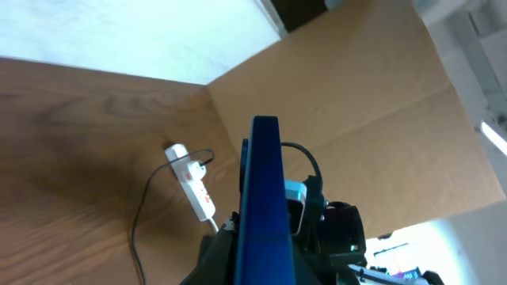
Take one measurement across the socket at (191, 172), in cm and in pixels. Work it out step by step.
Actual size ~ 20.9 cm
Endpoints: (176, 143), (213, 216)
Apparent size = sqrt((213 - 176)**2 + (216 - 143)**2) = 82 px
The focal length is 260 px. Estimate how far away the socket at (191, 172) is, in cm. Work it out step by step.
Depth = focal length * actual size / apparent size = 260 * 20.9 / 82 = 66.3 cm
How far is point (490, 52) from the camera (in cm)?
271.4
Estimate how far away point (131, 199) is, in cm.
49.6
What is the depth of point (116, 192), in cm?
47.3
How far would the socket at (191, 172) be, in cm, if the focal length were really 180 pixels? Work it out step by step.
Depth = focal length * actual size / apparent size = 180 * 20.9 / 82 = 45.9 cm
